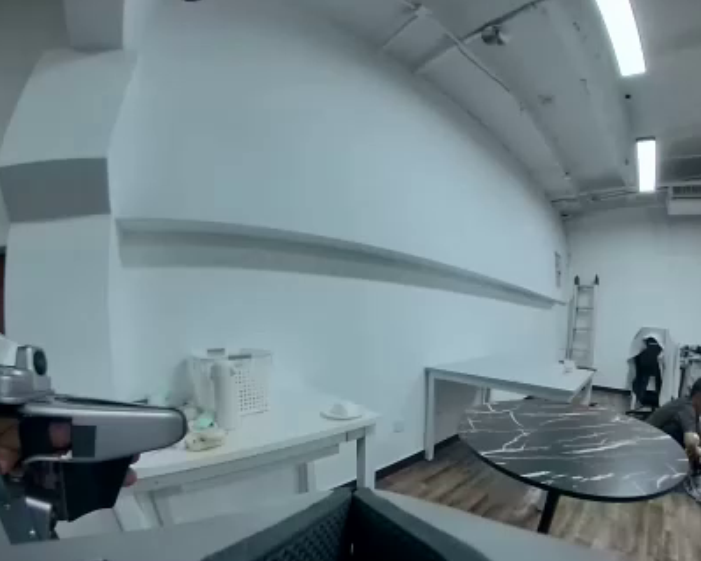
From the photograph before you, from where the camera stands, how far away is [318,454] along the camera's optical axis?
702 millimetres

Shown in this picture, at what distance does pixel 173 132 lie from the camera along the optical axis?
965mm

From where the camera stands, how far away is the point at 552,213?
3.78 metres

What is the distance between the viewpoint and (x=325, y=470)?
1.24 meters

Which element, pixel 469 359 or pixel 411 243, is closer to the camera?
pixel 411 243

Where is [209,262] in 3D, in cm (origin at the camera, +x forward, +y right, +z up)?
(111.7, -61.2, 9.8)

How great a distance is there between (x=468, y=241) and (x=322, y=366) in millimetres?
1495

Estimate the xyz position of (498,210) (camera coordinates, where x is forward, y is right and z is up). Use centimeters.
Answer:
(246.9, 142.3, 74.5)

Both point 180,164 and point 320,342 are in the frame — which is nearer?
point 180,164

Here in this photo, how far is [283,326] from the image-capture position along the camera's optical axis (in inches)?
49.86

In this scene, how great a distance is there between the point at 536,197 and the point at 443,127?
2.19m

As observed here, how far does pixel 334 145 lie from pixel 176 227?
88.5 centimetres

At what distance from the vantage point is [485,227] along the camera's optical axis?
2257mm

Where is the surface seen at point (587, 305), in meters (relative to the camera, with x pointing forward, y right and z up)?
(3.682, 4.067, -0.180)

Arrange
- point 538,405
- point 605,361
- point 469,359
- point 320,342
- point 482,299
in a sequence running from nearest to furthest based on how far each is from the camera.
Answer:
point 538,405, point 320,342, point 469,359, point 482,299, point 605,361

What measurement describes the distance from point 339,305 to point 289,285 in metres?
0.31

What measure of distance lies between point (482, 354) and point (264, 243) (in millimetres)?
2146

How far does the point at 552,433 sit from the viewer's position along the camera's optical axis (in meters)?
0.63

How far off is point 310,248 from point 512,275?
2149 mm

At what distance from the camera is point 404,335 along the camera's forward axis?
173.1 centimetres

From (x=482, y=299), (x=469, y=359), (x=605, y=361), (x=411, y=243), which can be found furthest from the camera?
(x=605, y=361)

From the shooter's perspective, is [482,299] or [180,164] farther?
[482,299]

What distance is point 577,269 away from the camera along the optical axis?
3937 mm
